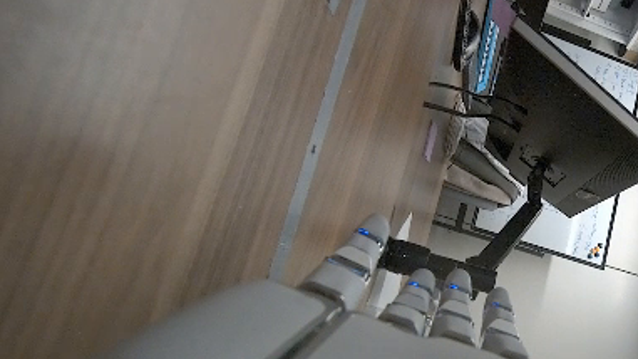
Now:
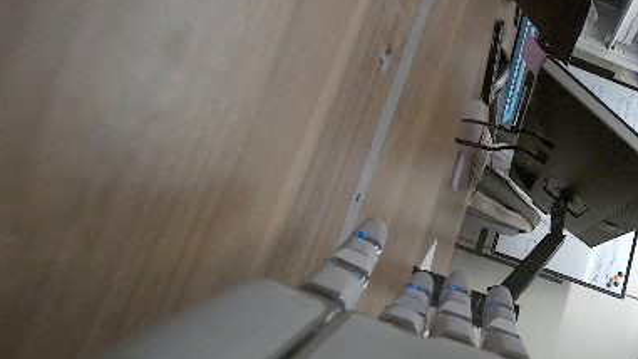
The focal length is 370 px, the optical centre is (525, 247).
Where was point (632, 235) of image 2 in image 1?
[610, 204]
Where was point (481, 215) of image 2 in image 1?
[459, 190]
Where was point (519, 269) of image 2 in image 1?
[495, 242]
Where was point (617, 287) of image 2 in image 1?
[597, 258]
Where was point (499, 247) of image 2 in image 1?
[479, 222]
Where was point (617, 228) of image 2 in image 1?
[594, 196]
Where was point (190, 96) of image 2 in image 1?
out of view
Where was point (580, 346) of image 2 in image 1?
[562, 318]
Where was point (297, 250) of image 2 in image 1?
[245, 199]
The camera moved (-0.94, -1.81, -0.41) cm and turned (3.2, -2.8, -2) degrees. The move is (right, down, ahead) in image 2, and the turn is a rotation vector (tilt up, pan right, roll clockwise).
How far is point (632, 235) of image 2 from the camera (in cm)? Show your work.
Same point in image 1: (610, 204)
Lens distortion: small
Corrected for the turn = (610, 204) rotated by (-3.2, 2.8, 2) degrees = (630, 228)
Shift in y = 228 − 235 = -7 px, too small to triangulate
Depth by eye ≈ 215.1 cm
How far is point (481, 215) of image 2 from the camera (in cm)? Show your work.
Same point in image 1: (459, 190)
Lens distortion: small
Corrected for the turn = (459, 190) rotated by (-3.2, 2.8, 2) degrees = (480, 209)
Shift in y = 209 − 215 = -6 px, too small to triangulate
Depth by eye ≈ 165.1 cm
